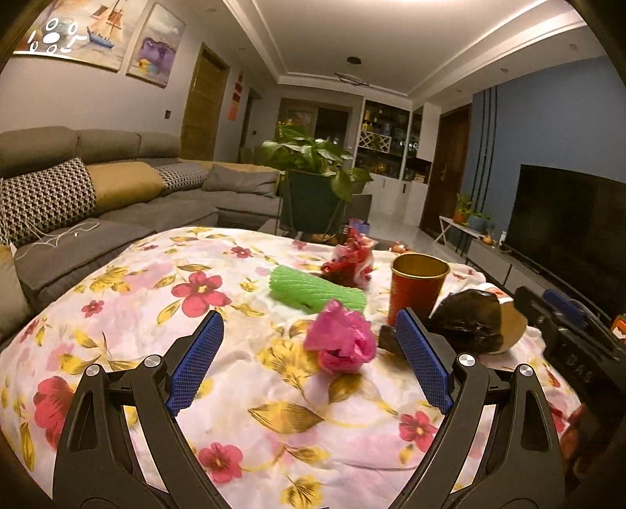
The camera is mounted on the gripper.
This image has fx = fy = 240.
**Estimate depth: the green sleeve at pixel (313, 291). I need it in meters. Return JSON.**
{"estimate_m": 0.282}

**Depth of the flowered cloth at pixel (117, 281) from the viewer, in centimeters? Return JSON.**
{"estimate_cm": 22.1}

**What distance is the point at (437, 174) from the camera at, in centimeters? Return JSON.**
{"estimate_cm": 370.5}

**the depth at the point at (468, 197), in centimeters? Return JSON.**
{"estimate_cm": 250.3}

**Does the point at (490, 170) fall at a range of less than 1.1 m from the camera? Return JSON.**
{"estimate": false}

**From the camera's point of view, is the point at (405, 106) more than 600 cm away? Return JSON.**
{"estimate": false}

